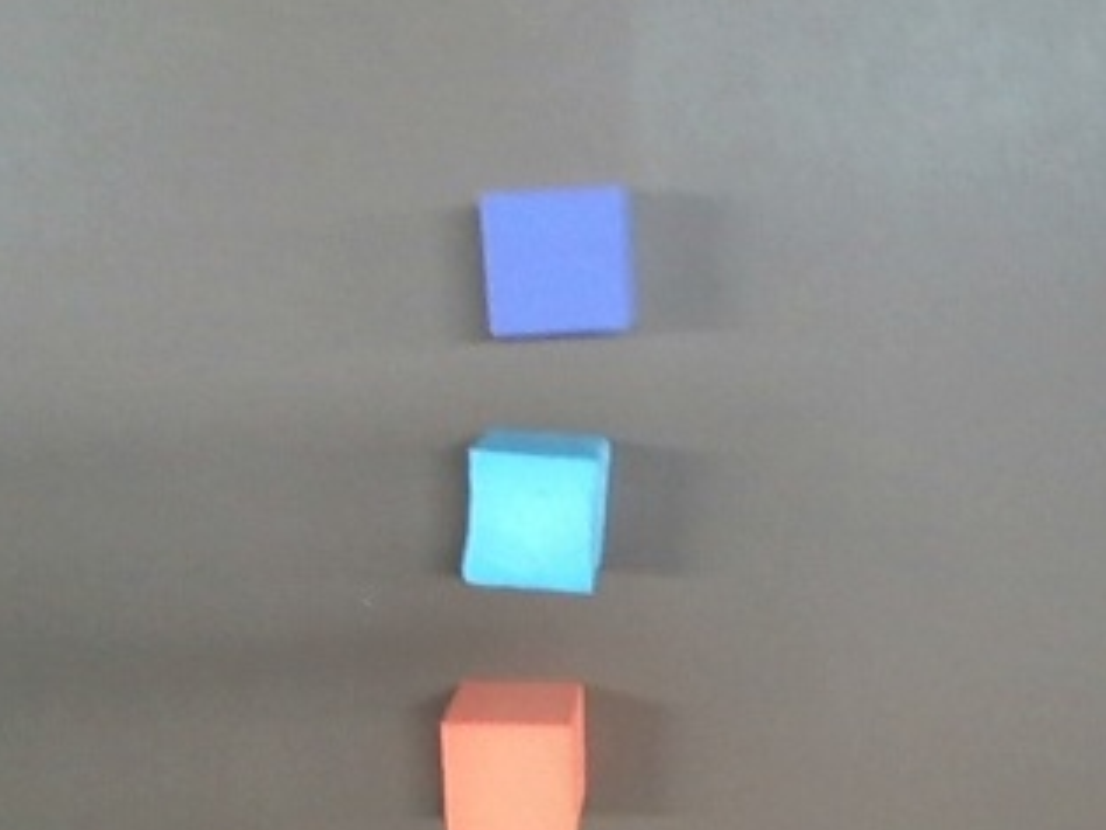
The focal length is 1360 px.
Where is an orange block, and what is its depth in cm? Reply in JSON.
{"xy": [509, 733], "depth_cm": 63.5}
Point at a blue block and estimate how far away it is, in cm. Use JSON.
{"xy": [530, 481], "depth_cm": 61.2}
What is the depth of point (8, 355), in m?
0.672
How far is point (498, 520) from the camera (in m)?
0.618
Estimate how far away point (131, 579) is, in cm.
69.8
